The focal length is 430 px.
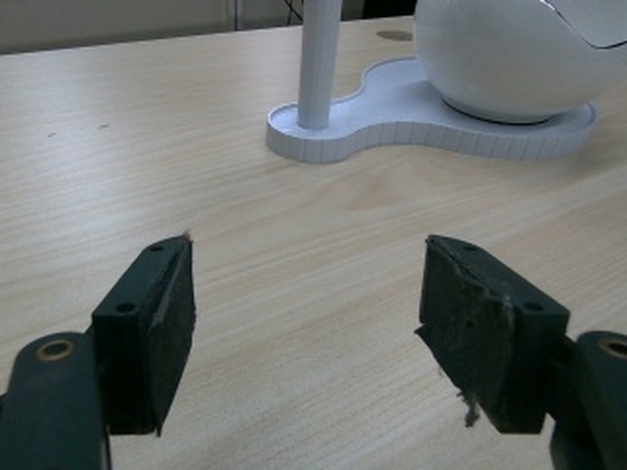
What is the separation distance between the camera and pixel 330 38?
233 mm

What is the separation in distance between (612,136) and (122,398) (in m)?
0.369

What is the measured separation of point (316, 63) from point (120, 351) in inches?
8.34

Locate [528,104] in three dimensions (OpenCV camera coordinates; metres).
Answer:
(0.127, -0.078, 0.265)

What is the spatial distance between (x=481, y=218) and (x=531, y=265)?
0.120 feet

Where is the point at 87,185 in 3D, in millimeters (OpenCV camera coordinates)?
(-122, -27, 218)

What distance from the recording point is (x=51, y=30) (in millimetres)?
1295

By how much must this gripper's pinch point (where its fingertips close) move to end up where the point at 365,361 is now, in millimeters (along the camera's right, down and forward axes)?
(19, 36, 36)

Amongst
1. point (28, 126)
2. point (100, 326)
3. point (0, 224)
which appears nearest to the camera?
point (100, 326)

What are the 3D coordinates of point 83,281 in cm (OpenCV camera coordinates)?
(-9.4, 1.9, 16.5)

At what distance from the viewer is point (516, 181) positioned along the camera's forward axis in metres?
0.260

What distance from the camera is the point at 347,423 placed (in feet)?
0.430

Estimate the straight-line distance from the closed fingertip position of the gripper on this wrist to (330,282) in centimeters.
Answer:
6.6

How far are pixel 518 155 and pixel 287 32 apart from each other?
331 millimetres

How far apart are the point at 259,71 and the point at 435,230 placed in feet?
0.817

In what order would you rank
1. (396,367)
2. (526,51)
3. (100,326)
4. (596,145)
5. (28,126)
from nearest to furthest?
(100,326) → (396,367) → (526,51) → (28,126) → (596,145)

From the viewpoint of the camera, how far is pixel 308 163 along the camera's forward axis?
0.256 meters

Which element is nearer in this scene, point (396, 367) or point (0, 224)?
point (396, 367)

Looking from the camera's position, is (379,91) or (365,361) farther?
(379,91)

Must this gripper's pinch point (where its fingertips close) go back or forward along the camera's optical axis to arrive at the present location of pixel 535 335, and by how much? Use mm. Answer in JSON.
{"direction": "back", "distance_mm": 42}

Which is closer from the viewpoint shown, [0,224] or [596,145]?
[0,224]

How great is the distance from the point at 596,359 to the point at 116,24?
1689mm

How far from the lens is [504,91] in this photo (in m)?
0.259

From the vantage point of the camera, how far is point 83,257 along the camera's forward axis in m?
0.175

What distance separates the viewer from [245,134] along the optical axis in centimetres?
28.0

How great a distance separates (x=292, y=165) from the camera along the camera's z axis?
25.2 cm

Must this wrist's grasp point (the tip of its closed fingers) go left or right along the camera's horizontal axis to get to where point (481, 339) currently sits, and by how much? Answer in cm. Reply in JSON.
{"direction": "right", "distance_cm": 3.2}
